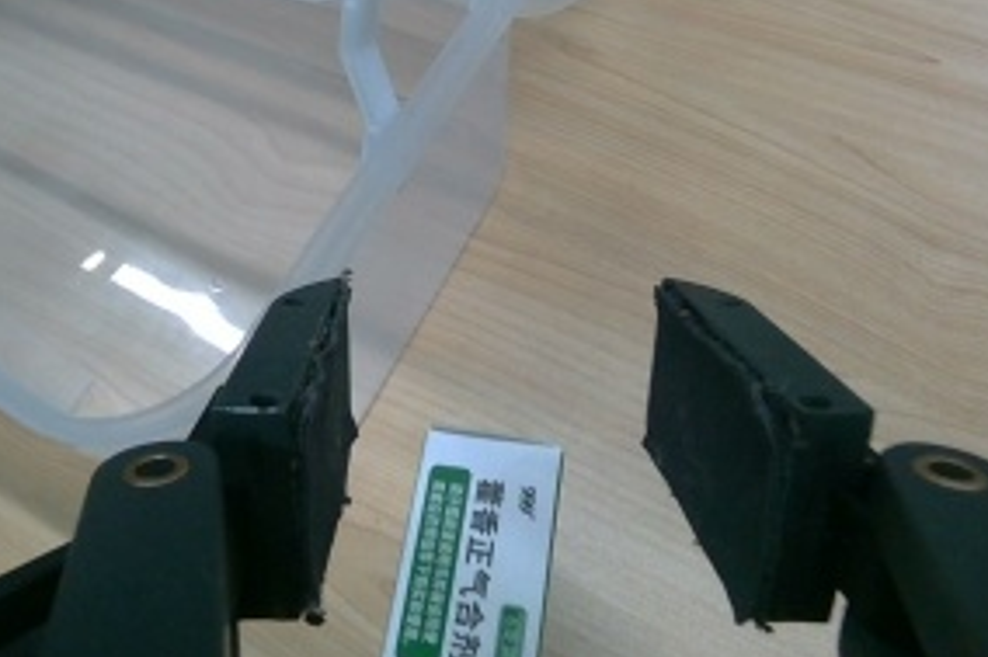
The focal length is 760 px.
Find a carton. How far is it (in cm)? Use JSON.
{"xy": [478, 568], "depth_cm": 13.9}
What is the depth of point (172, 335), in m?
0.274
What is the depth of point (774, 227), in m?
0.276
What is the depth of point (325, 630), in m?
0.223
